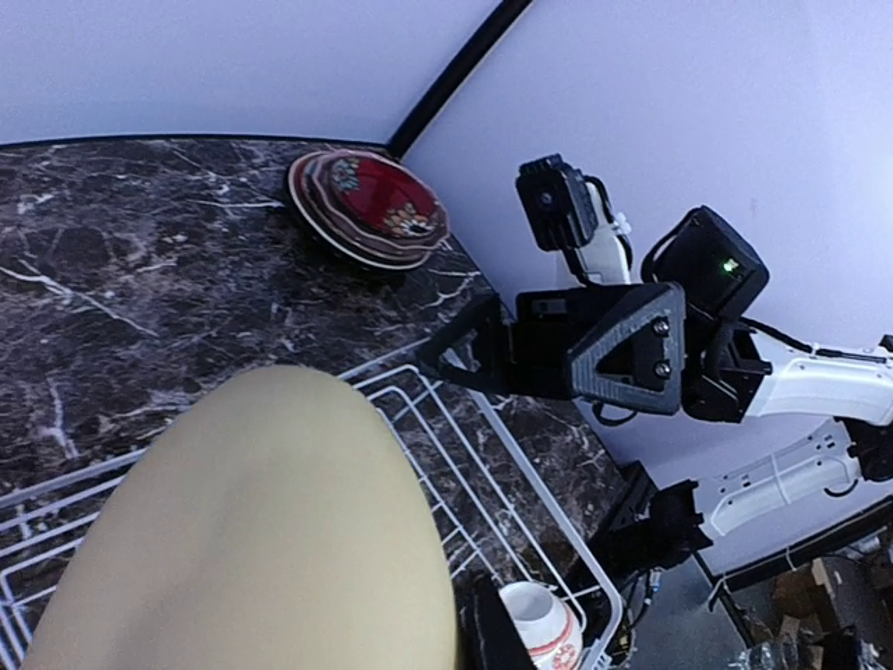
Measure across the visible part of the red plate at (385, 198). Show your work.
Physical size: about 16.4 cm
Edge pixels: (335, 160), (435, 235)
Apparent size = sqrt((435 - 335)^2 + (235 - 160)^2) = 125 px
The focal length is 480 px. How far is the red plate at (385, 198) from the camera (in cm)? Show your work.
Depth = focal length * physical size / apparent size = 480 * 16.4 / 125 = 63.0 cm
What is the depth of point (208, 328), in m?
0.412
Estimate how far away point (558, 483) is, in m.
0.590
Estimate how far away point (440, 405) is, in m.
0.529
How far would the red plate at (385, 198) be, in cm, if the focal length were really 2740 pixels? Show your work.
Depth = focal length * physical size / apparent size = 2740 * 16.4 / 125 = 359.5 cm
